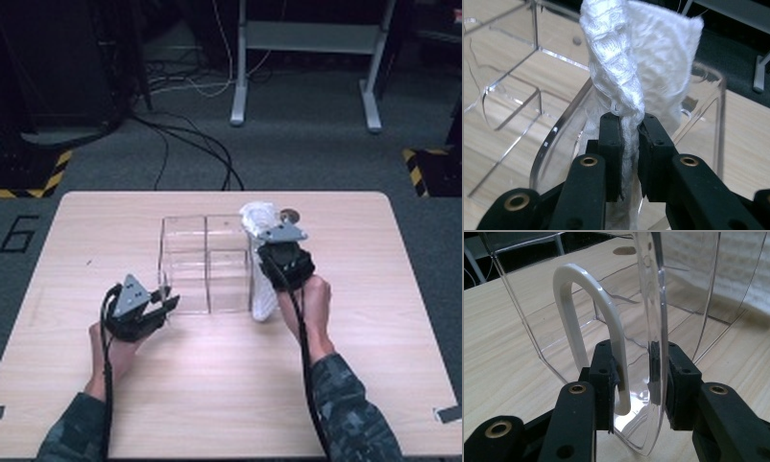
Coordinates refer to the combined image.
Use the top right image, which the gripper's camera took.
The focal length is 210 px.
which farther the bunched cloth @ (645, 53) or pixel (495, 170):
Pixel (495, 170)
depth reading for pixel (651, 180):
77 mm
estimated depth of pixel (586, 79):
325 mm
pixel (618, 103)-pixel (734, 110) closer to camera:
Pixel (618, 103)
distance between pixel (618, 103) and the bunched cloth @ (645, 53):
39 mm
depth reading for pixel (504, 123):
246 mm
